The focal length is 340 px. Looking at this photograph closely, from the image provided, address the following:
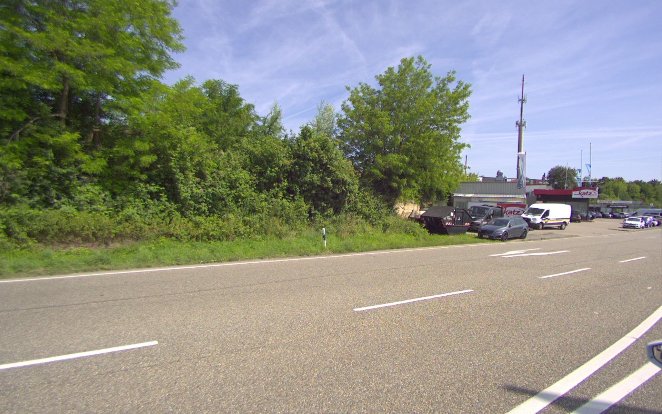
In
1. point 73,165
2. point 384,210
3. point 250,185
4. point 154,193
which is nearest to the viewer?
point 73,165

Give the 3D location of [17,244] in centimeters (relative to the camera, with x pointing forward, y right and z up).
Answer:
(1074, -1001, -107)

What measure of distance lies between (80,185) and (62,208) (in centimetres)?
119

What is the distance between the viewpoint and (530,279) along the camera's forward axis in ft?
26.6

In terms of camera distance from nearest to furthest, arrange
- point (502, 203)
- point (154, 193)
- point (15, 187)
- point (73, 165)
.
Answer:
point (15, 187) → point (73, 165) → point (154, 193) → point (502, 203)

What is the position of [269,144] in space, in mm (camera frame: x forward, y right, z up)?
(16709, -3163, 3055)

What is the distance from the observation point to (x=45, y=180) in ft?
38.8

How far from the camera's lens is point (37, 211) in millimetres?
11287

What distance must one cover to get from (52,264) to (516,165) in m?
40.1

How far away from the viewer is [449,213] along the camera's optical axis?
2310 cm

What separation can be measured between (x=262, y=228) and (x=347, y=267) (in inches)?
272

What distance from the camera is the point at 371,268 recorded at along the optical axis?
9.71 metres

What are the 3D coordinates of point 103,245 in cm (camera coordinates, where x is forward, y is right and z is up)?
(1153, -781, -118)

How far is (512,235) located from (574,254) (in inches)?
443

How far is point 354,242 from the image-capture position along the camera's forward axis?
1547cm

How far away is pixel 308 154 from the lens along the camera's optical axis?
1787 cm

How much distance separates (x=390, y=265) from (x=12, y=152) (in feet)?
41.8

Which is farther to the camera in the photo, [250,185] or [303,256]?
[250,185]

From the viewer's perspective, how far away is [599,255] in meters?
13.2

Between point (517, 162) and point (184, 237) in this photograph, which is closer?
point (184, 237)

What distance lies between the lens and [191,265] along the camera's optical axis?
33.4ft

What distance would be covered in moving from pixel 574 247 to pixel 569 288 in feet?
38.0

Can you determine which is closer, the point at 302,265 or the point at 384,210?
the point at 302,265
